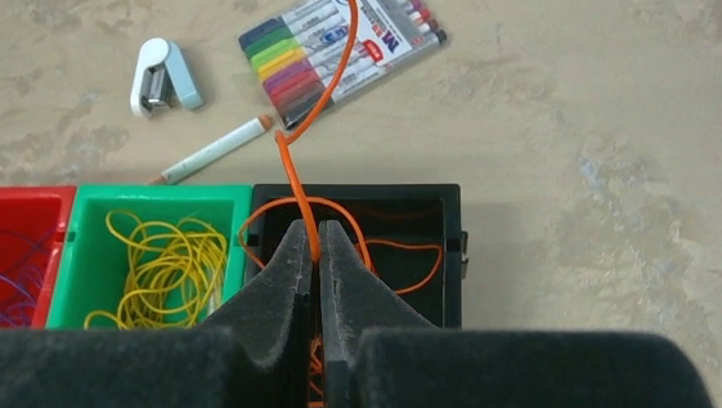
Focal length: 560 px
Query: Which is the more distant of point [520, 340] and point [503, 48]? Reply in plain English.
Result: Point [503, 48] is deeper.
Query: Which is closer to where the photo was taken from, point [629, 210] or point [21, 115]? Reply in plain English.
Result: Looks like point [629, 210].
Query: Tell me the distance from the viewpoint to point [152, 151]. No need to be exact. Reply in plain English.
Result: Around 441 mm.
Query: Point [596, 283] vs point [201, 125], which is nearer the lens? Reply in plain English.
Result: Point [596, 283], it seems.
Query: what's the real distance point [629, 210] to point [520, 340]
No need to be exact. Reply in plain English.
Result: I'd say 373 mm.
Query: Roughly how far is point [201, 125] from point [21, 115] in the actual scene? No need to be exact. Reply in plain English.
Result: Close to 179 mm.
